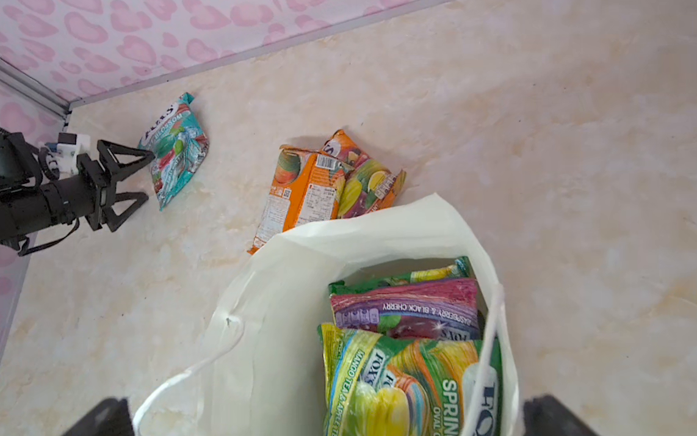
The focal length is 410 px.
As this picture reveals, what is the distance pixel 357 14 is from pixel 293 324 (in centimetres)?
51.8

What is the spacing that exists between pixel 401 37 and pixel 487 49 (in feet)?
0.423

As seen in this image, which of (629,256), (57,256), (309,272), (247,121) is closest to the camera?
(309,272)

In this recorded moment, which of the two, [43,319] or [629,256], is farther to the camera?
[43,319]

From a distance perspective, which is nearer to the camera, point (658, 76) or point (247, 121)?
point (658, 76)

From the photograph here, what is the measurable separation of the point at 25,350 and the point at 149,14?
582 millimetres

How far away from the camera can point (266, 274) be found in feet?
1.004

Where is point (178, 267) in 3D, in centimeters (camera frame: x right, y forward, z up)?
(-26.5, 62.5, -7.0)

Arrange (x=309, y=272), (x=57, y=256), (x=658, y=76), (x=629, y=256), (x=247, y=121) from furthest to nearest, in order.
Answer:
1. (x=57, y=256)
2. (x=247, y=121)
3. (x=658, y=76)
4. (x=629, y=256)
5. (x=309, y=272)

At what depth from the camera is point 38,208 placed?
513mm

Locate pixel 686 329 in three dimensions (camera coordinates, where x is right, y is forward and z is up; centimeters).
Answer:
(31.4, 41.2, -9.5)

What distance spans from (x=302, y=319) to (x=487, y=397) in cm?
17.0

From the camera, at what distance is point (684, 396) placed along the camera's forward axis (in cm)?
40.0

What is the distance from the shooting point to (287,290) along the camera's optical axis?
34.1 centimetres

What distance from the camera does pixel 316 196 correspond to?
532 mm

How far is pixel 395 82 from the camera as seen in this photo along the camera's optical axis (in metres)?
0.595

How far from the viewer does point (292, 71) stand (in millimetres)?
669

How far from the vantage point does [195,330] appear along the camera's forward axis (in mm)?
585

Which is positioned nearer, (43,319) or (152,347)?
(152,347)

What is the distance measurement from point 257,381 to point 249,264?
0.093 metres

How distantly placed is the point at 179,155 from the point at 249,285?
43.3 centimetres

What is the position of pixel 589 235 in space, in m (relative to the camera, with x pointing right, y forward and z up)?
(0.256, 0.460, -0.015)

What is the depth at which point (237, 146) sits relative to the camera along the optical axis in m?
0.659
